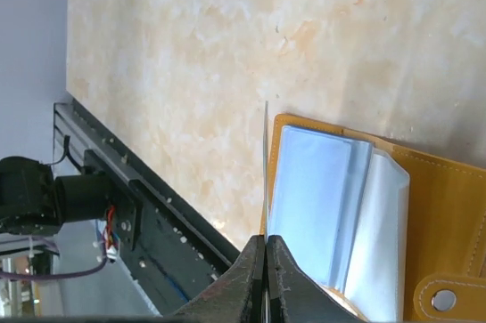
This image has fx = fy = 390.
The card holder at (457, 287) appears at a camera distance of 14.9 cm.
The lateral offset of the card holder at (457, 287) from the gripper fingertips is 7.3 cm right.
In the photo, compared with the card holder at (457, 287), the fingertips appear higher.
